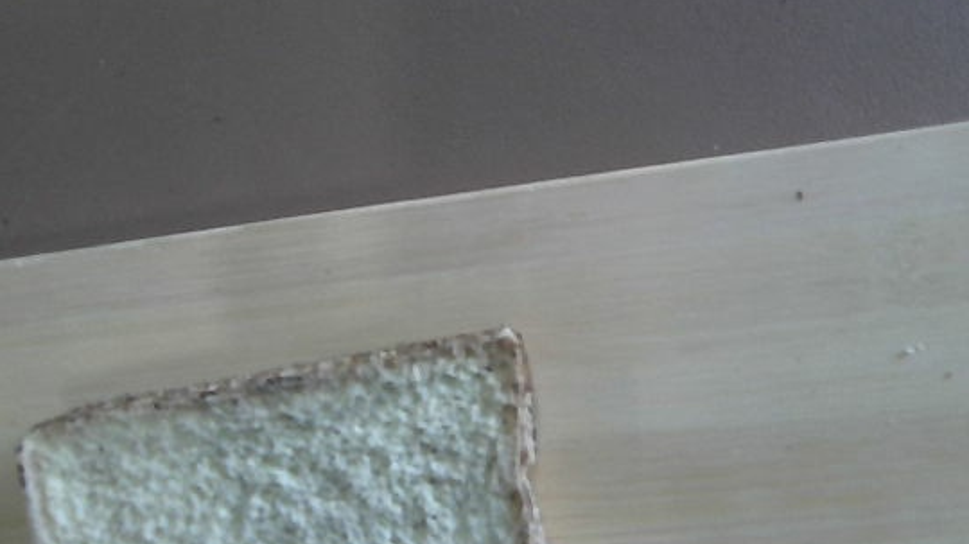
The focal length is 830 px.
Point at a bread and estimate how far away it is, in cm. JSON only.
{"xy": [286, 496], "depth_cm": 17.5}
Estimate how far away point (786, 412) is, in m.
0.167
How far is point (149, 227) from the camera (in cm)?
20.9
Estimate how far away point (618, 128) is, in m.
0.191
